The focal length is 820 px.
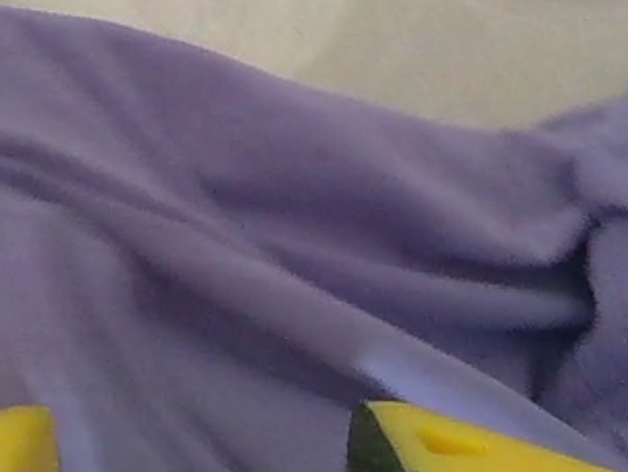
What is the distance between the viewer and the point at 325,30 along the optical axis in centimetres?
45.6

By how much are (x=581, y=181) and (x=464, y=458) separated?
229 millimetres

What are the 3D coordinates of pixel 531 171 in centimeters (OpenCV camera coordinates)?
(7.7, -2.4, 30.5)

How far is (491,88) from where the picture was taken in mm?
405

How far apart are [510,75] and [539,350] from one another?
0.532ft

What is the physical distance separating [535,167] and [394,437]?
236 mm

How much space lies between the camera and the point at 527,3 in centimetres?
42.3

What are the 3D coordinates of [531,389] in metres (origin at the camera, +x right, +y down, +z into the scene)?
(0.070, 0.050, 0.289)

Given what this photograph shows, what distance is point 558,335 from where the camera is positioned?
29.3 cm

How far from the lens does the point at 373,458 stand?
0.087 metres

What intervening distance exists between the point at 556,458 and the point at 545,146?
0.240 meters

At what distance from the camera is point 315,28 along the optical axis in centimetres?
45.9

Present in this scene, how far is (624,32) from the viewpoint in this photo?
39.8 cm

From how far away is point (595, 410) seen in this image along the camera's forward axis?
0.277 metres

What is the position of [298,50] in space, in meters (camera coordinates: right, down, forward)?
(-0.009, -0.104, 0.454)

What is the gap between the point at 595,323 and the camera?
28.0cm
